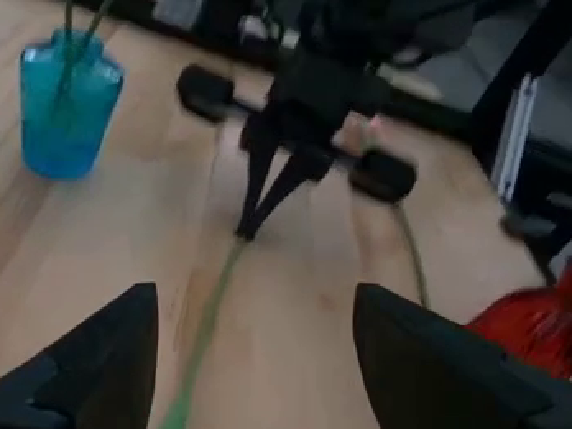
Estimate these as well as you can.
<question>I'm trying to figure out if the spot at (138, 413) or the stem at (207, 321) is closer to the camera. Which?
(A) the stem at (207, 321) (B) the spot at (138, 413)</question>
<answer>(B)</answer>
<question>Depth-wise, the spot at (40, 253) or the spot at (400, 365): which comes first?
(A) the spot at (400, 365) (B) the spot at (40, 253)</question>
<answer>(A)</answer>
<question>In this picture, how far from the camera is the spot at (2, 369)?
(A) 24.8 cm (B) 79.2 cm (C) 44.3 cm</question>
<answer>(A)</answer>
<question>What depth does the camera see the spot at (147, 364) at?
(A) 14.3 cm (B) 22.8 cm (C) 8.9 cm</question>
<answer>(C)</answer>
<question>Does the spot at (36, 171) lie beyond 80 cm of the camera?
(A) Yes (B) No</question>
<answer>(B)</answer>
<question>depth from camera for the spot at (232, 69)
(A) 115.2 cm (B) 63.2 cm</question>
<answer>(B)</answer>
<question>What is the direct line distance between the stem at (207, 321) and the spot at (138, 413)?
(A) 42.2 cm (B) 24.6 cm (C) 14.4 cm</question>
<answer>(B)</answer>
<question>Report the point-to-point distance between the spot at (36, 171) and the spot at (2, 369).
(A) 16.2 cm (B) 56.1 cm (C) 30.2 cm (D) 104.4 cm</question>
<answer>(A)</answer>
